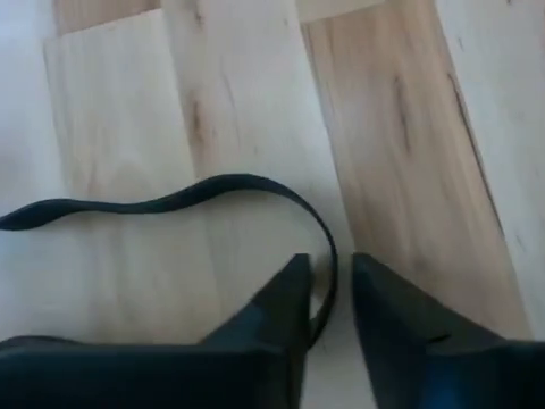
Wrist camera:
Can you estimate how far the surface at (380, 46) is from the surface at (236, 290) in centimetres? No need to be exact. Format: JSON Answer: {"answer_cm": 9}
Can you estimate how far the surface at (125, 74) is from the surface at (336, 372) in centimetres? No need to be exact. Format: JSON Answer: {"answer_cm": 12}
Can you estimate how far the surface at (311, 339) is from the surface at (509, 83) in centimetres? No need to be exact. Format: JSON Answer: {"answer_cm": 10}
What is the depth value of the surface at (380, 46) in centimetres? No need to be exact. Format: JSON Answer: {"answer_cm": 11}
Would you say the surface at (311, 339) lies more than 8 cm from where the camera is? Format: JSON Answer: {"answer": true}
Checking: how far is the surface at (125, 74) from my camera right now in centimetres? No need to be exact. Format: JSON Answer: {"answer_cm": 13}
